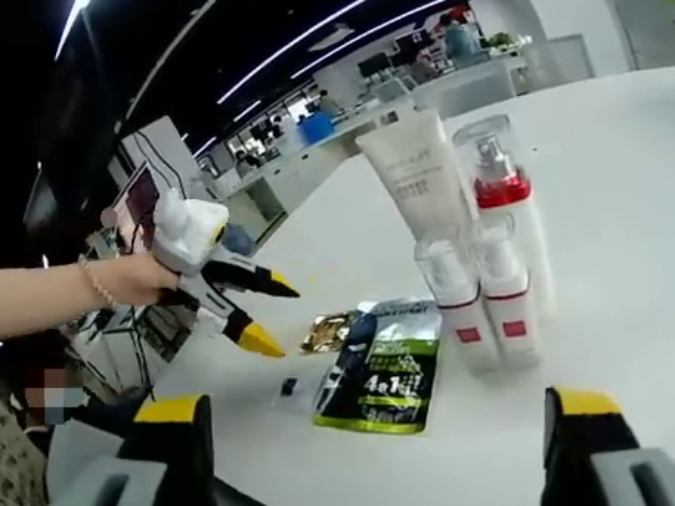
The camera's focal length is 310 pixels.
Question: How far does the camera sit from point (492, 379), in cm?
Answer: 19.8 cm.

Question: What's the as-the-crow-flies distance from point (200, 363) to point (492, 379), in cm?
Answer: 47.1 cm.

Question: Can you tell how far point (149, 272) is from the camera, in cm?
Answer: 28.9 cm.

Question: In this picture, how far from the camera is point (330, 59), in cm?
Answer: 485.8 cm.

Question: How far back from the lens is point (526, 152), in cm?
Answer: 46.6 cm.

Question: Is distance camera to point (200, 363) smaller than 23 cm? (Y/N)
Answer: N.

